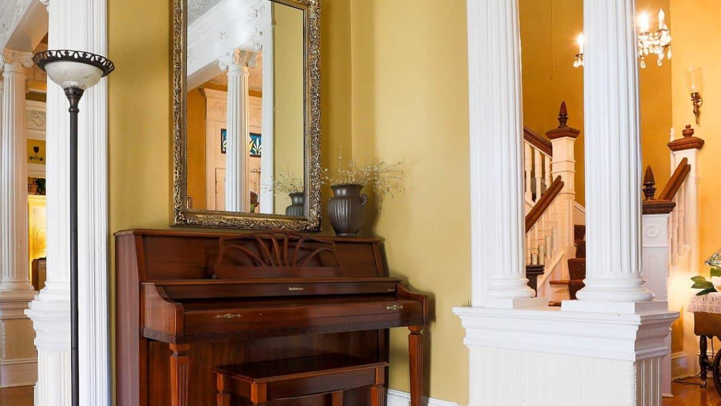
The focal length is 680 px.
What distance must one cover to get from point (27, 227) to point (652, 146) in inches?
260

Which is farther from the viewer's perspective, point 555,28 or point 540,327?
point 555,28

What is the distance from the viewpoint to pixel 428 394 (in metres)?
4.06

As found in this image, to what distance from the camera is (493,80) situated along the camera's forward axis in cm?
375

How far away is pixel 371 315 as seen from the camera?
3678 mm

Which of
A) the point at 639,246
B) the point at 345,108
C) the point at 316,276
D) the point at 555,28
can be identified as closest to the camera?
the point at 639,246

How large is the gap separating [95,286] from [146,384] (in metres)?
0.60

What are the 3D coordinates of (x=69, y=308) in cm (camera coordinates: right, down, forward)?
(-153, 55, 353)

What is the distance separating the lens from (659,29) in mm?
6275

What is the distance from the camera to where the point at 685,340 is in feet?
20.6

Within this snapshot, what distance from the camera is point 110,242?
11.8 feet

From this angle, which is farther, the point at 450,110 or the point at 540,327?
the point at 450,110

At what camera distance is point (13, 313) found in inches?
241

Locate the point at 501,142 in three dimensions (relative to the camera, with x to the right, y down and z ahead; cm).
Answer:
(76, -33, 370)

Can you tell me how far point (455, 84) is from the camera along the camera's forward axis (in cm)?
400

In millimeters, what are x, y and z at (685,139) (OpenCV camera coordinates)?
(3137, -615, 6659)

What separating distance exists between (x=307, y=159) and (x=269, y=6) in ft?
3.33

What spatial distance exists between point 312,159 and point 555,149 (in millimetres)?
3027

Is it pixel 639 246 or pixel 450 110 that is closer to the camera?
pixel 639 246

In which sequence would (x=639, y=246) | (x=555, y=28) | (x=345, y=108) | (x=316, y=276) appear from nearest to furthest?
1. (x=639, y=246)
2. (x=316, y=276)
3. (x=345, y=108)
4. (x=555, y=28)

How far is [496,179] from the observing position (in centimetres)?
371

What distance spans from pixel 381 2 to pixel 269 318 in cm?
236

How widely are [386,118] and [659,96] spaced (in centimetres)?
439
